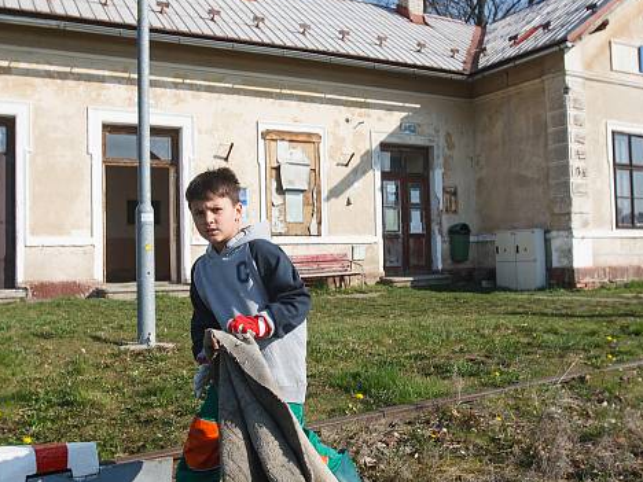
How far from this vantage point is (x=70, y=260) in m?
12.9

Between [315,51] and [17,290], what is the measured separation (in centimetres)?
737

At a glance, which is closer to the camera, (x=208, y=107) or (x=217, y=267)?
(x=217, y=267)

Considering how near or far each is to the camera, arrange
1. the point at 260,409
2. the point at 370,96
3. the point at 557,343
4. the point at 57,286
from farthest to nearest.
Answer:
the point at 370,96 > the point at 57,286 > the point at 557,343 > the point at 260,409

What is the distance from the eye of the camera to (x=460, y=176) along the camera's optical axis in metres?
17.3

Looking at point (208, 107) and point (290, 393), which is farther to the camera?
point (208, 107)

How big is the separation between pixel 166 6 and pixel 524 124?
8.08 m

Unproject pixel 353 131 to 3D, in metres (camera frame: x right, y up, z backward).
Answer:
(0.71, 2.40, -15.87)

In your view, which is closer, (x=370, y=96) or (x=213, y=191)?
(x=213, y=191)

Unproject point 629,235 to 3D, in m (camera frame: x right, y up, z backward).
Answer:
(6.99, 0.12, -16.18)

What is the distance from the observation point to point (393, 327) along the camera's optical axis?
8.28 m

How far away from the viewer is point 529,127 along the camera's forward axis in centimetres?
1617

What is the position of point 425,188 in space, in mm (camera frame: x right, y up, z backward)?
(2453, 1229, -17033)

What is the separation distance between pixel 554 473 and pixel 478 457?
504mm

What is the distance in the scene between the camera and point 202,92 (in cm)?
1426

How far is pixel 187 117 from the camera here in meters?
14.1

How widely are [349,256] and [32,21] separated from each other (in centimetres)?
749

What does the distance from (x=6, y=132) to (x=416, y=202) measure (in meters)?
8.80

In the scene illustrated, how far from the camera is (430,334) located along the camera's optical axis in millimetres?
7671

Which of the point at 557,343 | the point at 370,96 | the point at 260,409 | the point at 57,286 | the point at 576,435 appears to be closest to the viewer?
the point at 260,409

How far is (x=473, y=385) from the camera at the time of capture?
5.57 meters

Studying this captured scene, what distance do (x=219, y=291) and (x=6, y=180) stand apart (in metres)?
11.0

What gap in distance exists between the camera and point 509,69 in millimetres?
16546
